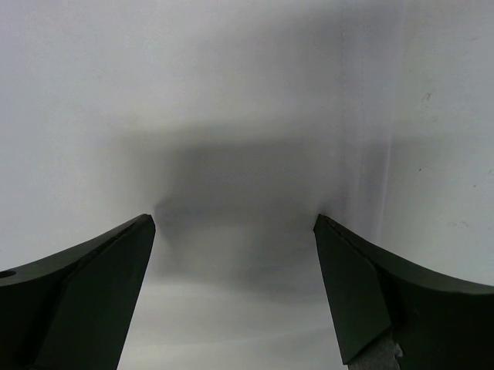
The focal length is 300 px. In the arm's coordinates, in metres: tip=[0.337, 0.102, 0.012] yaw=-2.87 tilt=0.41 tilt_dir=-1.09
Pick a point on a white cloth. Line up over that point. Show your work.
White cloth: at (247, 116)
Going straight down, the gripper lands at: (235, 220)
Gap right in the picture ≈ 0.005 m
Gap up in the picture ≈ 0.053 m
Picture right, in the arm's axes = (cos(yaw), sin(yaw)) = (cos(-2.87), sin(-2.87)) = (-0.963, -0.268)
Picture up, in the arm's axes = (-sin(yaw), cos(yaw)) = (0.268, -0.963)
Move = gap right × picture right + gap up × picture up = 0.005 × (-0.963, -0.268) + 0.053 × (0.268, -0.963) = (0.009, -0.052) m
Goal = tip + move = (0.337, 0.102) + (0.009, -0.052) = (0.346, 0.050) m
Length of the move = √(0.009² + (-0.052)²) = 0.053 m
Lined up to begin with (within 0.02 m)? 0.053 ≥ 0.02, so no
